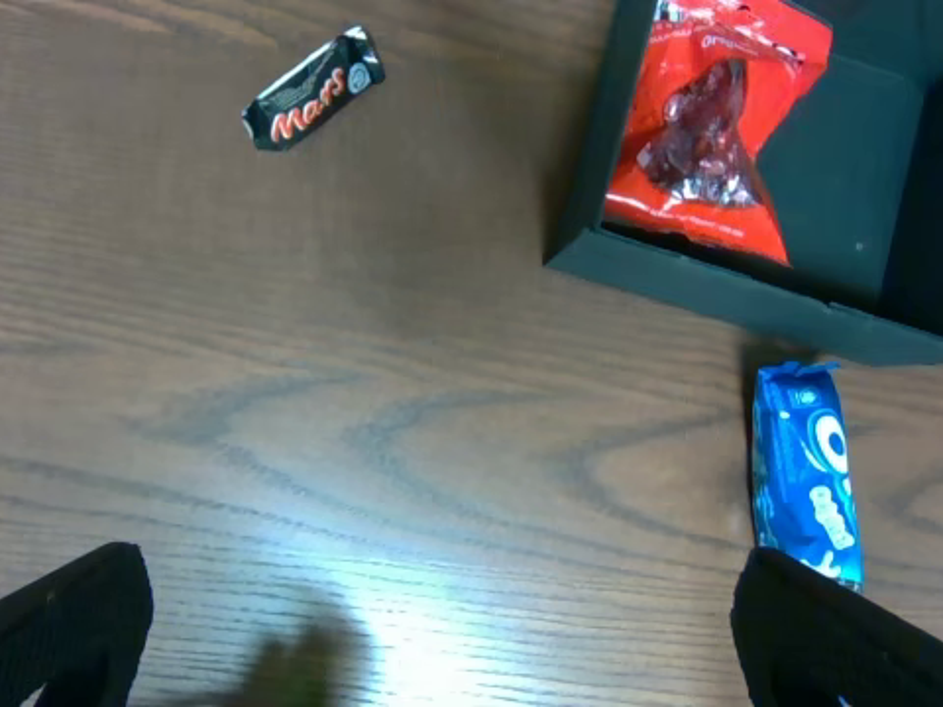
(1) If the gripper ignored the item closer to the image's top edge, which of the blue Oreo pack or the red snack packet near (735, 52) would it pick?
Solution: the blue Oreo pack
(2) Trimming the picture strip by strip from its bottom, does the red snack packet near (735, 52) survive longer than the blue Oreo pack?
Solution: yes
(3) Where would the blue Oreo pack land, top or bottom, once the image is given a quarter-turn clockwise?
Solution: bottom
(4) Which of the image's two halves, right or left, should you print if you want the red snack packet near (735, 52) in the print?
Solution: right
